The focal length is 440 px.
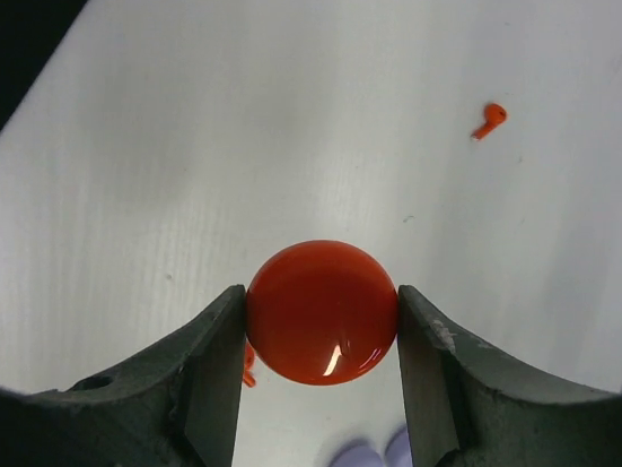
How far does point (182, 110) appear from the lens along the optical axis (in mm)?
216

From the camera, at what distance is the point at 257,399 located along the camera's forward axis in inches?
11.33

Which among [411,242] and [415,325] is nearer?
[415,325]

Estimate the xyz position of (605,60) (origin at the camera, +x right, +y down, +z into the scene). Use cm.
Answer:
(26.5, -15.5, 38.2)

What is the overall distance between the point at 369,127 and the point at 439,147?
6.5cm

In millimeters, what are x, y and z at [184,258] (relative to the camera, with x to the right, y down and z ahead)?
(-67, 13, 237)

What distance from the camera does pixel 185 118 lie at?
218 mm

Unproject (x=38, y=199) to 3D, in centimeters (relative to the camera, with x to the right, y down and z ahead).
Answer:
(-11.9, -1.5, 19.6)

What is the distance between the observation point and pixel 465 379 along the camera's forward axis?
0.074 meters

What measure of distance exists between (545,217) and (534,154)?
7.0cm

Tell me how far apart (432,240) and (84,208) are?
234mm

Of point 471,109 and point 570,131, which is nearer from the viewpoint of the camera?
point 471,109

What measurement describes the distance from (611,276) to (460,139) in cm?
33.7

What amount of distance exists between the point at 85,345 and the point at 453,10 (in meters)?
0.293

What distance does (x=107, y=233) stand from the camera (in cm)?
21.4

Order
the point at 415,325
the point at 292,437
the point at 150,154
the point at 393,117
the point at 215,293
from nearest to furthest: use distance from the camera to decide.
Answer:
the point at 415,325
the point at 150,154
the point at 215,293
the point at 393,117
the point at 292,437

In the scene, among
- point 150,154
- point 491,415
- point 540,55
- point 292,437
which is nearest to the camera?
point 491,415

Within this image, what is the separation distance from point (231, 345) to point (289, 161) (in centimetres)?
15.0

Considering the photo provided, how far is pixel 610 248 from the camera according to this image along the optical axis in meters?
0.485

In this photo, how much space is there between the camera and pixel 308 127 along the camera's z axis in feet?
0.828

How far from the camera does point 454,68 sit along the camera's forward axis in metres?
0.296

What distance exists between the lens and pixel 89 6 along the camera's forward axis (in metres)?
0.186

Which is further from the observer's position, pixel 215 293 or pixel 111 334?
pixel 215 293
